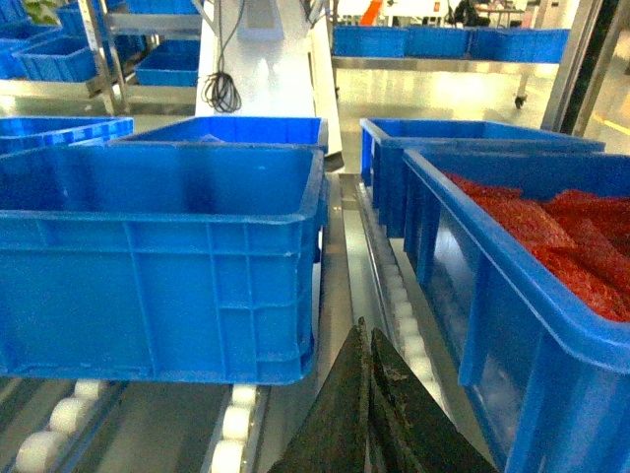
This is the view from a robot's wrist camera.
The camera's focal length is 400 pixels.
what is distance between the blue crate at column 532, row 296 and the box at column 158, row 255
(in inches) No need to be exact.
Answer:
About 10 in apart.
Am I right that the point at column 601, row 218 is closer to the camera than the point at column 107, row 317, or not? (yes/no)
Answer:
No.
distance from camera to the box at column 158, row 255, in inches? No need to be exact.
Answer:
Approximately 12 in.
